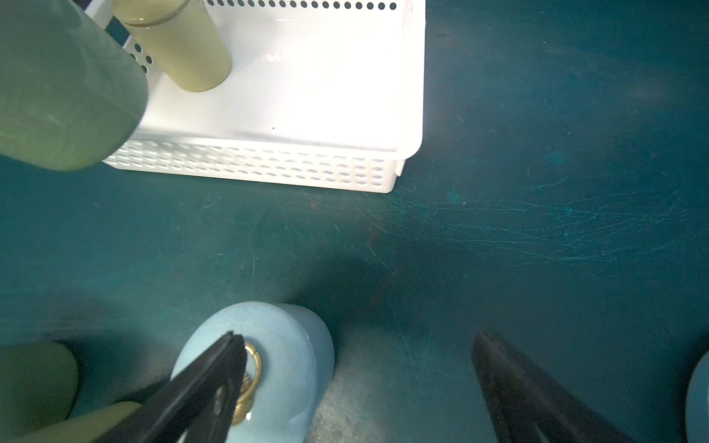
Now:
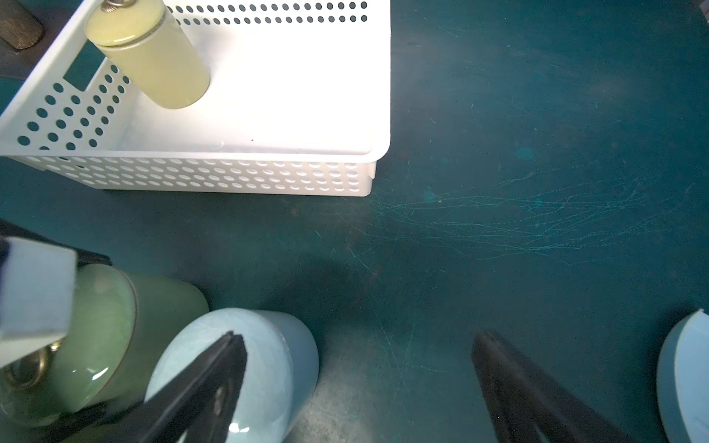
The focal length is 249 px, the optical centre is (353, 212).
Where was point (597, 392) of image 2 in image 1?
[621, 412]
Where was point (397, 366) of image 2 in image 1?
[413, 369]
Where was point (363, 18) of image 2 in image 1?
[392, 6]
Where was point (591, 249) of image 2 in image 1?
[622, 263]
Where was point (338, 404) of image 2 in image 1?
[352, 401]
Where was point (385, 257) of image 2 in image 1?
[405, 257]
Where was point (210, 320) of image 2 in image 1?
[235, 313]
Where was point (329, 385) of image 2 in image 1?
[344, 381]
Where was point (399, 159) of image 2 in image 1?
[423, 156]
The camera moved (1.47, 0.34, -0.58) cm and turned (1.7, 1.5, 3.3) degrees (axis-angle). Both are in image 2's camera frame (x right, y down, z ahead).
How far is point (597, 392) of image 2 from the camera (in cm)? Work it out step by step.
Match in image 1: (621, 412)
Lens distortion: small, but non-square pixels can throw off triangulation
Depth by eye ≈ 20.2 cm
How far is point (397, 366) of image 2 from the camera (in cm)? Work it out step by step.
Match in image 1: (413, 369)
Lens distortion: small, but non-square pixels can throw off triangulation
Depth by eye ≈ 21.3 cm
